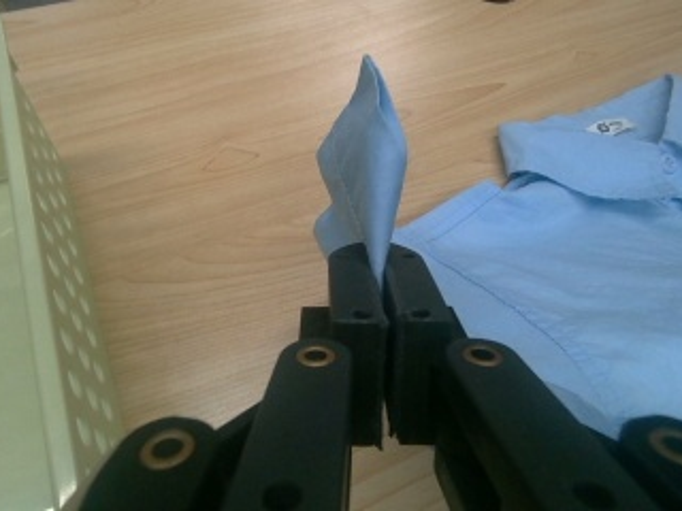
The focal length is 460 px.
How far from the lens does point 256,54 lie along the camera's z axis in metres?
0.30

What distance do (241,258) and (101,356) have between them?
75mm

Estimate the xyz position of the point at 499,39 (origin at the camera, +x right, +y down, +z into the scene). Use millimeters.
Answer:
(113, -155, 334)

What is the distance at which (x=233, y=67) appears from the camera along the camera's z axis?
296mm

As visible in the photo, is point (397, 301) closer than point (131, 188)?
Yes

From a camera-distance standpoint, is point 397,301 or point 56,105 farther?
point 56,105

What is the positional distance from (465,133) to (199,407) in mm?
213

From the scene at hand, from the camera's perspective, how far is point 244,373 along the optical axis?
19.6cm

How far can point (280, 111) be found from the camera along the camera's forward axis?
0.915 feet

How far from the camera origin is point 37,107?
26.6 cm

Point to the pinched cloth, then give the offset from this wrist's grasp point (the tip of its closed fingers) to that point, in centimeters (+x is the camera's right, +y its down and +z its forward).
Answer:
[363, 177], offset (0.0, -2.8, 0.9)

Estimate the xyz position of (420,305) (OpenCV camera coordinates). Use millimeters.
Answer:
(14, 9, 84)

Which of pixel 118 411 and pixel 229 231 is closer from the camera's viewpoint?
pixel 118 411

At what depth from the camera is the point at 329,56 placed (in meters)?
0.31

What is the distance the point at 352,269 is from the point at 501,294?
0.14 meters

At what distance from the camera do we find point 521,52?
328 mm

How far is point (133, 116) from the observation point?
10.53 inches

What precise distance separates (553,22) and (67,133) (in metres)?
0.34
